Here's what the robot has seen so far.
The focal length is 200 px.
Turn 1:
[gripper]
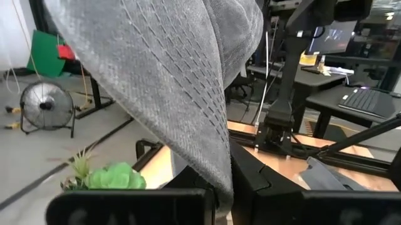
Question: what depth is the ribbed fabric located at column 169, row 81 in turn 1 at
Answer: 7 cm

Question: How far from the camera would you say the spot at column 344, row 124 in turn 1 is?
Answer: 245 cm

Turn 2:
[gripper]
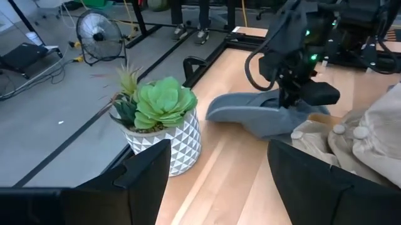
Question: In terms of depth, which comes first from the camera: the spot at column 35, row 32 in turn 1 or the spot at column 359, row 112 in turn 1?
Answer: The spot at column 359, row 112 in turn 1

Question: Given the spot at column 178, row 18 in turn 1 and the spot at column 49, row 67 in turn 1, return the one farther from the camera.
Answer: The spot at column 49, row 67 in turn 1

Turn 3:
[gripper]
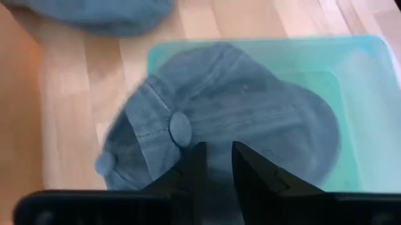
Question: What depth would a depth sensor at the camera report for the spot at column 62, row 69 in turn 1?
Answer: 377 cm

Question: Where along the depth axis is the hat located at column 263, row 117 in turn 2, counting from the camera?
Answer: 36 cm

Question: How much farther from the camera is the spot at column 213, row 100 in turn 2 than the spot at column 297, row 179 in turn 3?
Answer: 41 cm

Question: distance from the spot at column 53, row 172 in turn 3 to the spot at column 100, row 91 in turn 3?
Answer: 11 cm

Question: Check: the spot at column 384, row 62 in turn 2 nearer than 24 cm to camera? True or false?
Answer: False

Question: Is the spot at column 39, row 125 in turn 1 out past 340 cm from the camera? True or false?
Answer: False

